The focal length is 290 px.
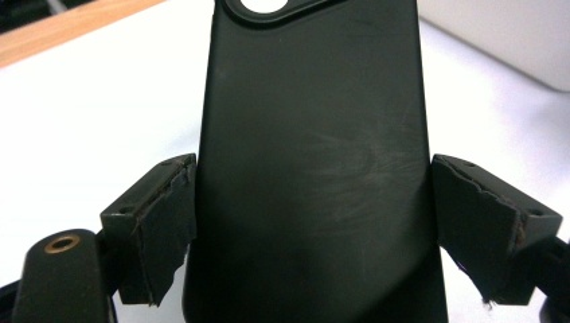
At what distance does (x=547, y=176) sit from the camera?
21.1 cm

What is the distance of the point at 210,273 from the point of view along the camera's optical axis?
9.3 centimetres

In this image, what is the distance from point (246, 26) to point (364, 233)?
9.4 cm

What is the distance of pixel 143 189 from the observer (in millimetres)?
77

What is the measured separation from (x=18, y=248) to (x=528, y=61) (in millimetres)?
411

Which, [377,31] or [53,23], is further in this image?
[53,23]

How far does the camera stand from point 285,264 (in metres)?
0.092

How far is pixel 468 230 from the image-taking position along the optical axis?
0.267 ft

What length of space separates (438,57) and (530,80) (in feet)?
0.267

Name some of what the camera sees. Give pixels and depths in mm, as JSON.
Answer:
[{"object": "case", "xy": [309, 135], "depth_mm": 101}]

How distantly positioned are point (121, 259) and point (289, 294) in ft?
0.160

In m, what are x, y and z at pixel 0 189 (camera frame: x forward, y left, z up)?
(0.201, 0.197, -0.019)

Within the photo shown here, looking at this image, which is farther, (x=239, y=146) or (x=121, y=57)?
(x=121, y=57)

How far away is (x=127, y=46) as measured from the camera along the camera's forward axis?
0.940 ft

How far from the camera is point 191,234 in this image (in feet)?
0.305

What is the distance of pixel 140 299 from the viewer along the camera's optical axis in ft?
0.234

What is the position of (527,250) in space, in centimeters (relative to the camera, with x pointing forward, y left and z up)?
(6.7, -5.6, -2.1)

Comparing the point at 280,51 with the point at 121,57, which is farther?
the point at 121,57
